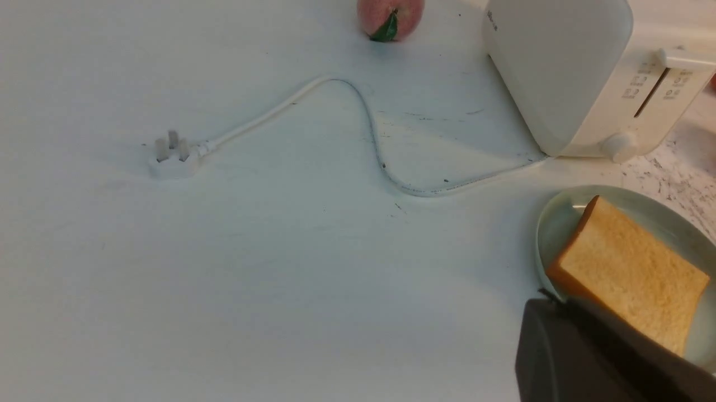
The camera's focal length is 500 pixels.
What is the distance between the camera and the plate located at (559, 224)? Round it. Answer: It's about 18 inches away.
What is the distance between the camera and the slice located at (626, 273)? Round it. Answer: It's about 15 inches away.
What is the distance between the camera and the surface at (404, 161)? Round it. Answer: It's about 19 inches away.
What is the distance between the camera and the surface at (334, 211)? Round it. Answer: It's about 16 inches away.
